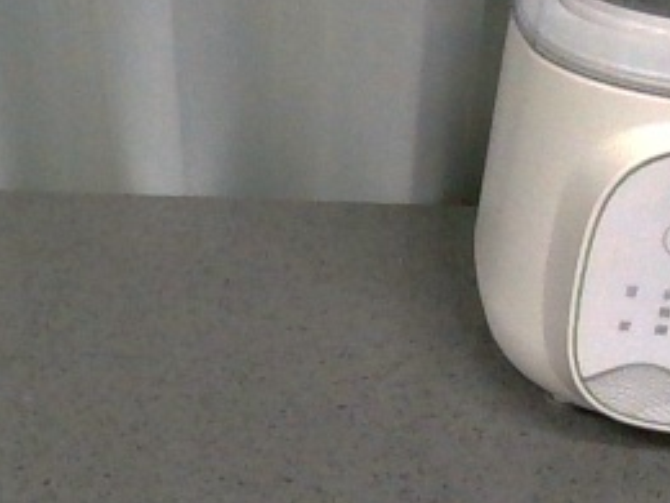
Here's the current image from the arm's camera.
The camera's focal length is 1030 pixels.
Prompt: From where this photo was taken, how far away is the spot at pixel column 29, row 419?
A) 47.2 centimeters
B) 75.4 centimeters
C) 120.6 centimeters
D) 192.9 centimeters
Response: A) 47.2 centimeters

Prompt: The spot at pixel column 266, row 117 is how far from the camera?
A) 31.8 centimeters
B) 67.6 centimeters
Response: B) 67.6 centimeters

Prompt: What's the range from the camera to the spot at pixel column 642, row 437?
A) 47.1 centimeters
B) 98.7 centimeters
Response: A) 47.1 centimeters

Prompt: What distance separates the spot at pixel column 127, row 486 from the camera?
A) 92.6 centimeters
B) 43.1 centimeters
Response: B) 43.1 centimeters

